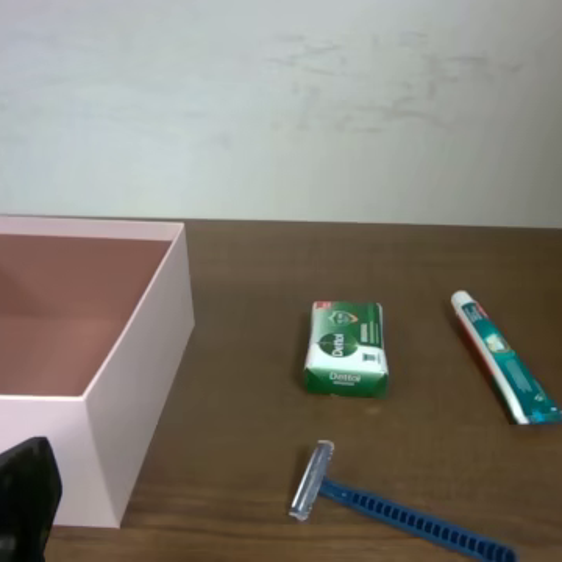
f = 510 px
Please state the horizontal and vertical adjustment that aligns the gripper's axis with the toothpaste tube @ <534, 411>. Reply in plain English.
The alignment correction needed for the toothpaste tube @ <534, 411> in the gripper's own frame is 152 mm right and 146 mm down.
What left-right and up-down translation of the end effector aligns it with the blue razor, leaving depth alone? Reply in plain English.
Depth aside, aligning with the blue razor needs a move of 50 mm right and 155 mm down.
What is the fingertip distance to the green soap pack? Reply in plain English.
The green soap pack is located 256 mm from the end effector's fingertips.
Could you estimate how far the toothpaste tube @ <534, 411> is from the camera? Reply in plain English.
The toothpaste tube @ <534, 411> appears at a camera distance of 333 mm.
